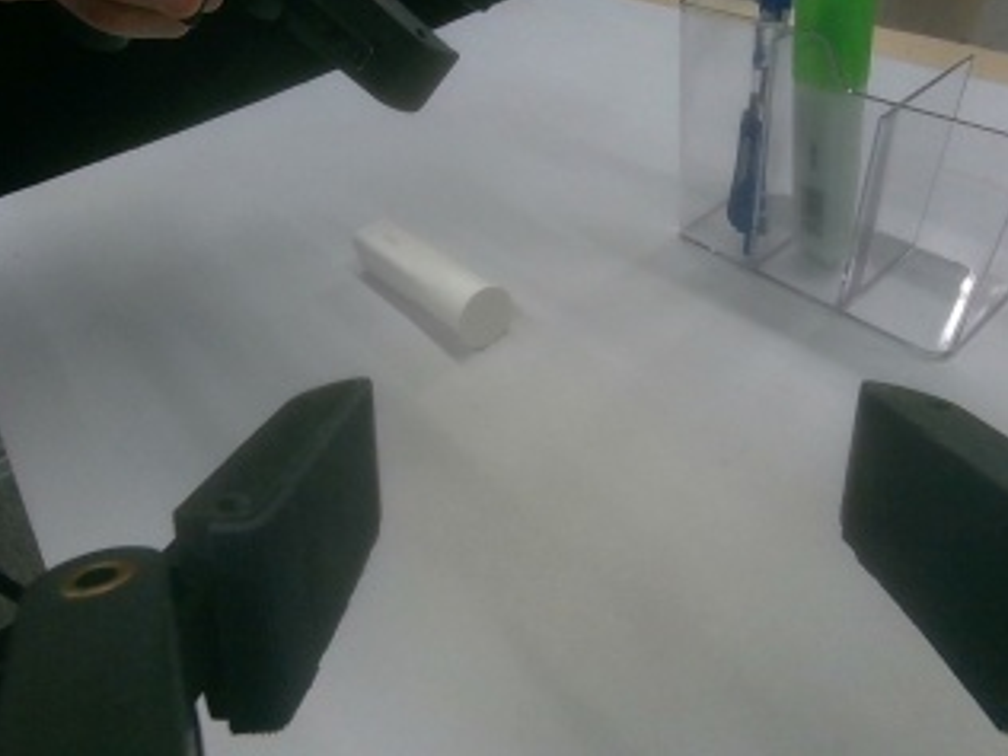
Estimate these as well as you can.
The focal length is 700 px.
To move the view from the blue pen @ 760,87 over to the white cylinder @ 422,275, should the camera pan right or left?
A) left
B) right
A)
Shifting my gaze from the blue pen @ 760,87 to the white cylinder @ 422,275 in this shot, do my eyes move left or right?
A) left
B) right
A)
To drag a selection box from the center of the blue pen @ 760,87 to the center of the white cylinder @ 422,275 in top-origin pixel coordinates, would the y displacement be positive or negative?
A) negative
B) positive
B)
